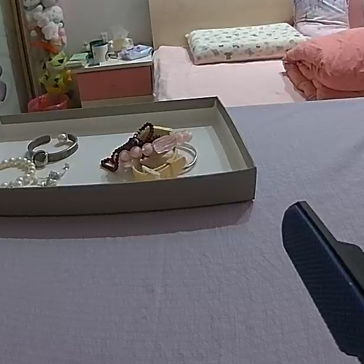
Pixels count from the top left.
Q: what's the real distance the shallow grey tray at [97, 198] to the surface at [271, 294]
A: Roughly 17.3 centimetres
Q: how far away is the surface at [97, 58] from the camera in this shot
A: Roughly 202.9 centimetres
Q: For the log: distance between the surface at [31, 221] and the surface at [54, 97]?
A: Roughly 196.0 centimetres
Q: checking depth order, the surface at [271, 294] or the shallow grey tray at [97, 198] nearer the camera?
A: The surface at [271, 294]
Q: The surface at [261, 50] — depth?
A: Roughly 181.2 centimetres
